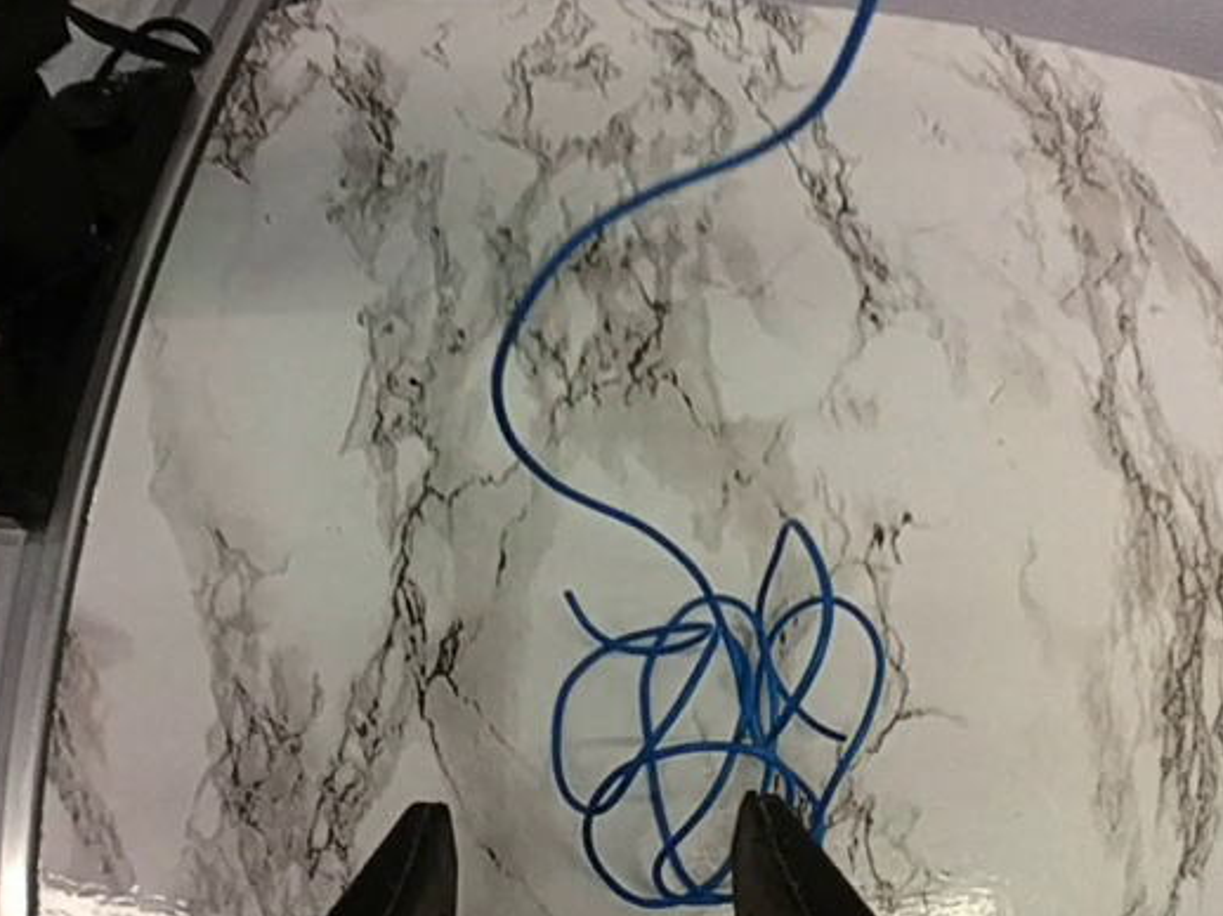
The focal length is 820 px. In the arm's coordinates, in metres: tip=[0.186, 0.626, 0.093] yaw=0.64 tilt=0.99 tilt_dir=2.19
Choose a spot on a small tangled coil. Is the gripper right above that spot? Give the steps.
Small tangled coil: pixel (728, 751)
Where the gripper would land: (583, 847)
Offset right in the picture ≈ 0.033 m
Offset up in the picture ≈ 0.021 m
Picture right, in the arm's axes = (cos(yaw), sin(yaw)) = (cos(0.64), sin(0.64)) = (0.802, 0.597)
Picture up, in the arm's axes = (-sin(yaw), cos(yaw)) = (-0.597, 0.802)
Move = offset right × picture right + offset up × picture up = 0.033 × (0.802, 0.597) + 0.021 × (-0.597, 0.802) = (0.014, 0.037) m
Target = tip + move = (0.186, 0.626) + (0.014, 0.037) = (0.200, 0.663) m
Distance to move = √(0.014² + 0.037²) = 0.040 m
Lined up (within 0.02 m)? 0.040 ≥ 0.02, so no
